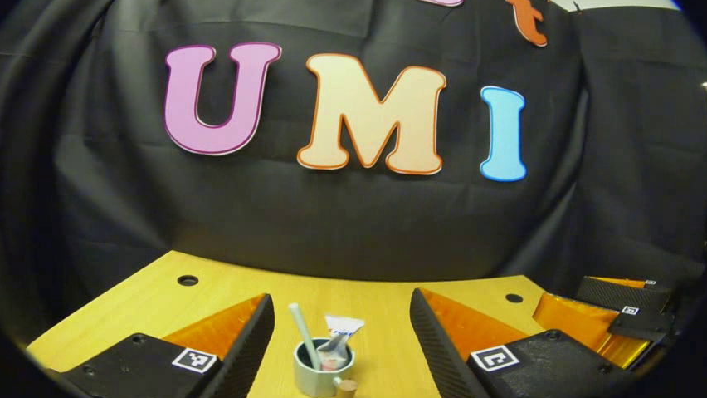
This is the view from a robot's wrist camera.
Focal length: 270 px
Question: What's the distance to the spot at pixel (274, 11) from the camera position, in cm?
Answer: Approx. 46.7 cm

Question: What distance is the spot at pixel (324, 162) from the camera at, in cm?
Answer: Approx. 57.7 cm

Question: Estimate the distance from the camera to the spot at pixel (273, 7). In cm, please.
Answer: Approx. 46.5 cm

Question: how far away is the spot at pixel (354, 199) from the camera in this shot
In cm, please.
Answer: Approx. 60.9 cm

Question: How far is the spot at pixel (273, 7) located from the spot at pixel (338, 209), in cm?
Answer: Approx. 59.3 cm

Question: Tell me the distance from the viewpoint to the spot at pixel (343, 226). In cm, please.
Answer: Approx. 62.5 cm

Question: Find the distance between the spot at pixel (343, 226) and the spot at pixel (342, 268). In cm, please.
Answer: Approx. 13.3 cm

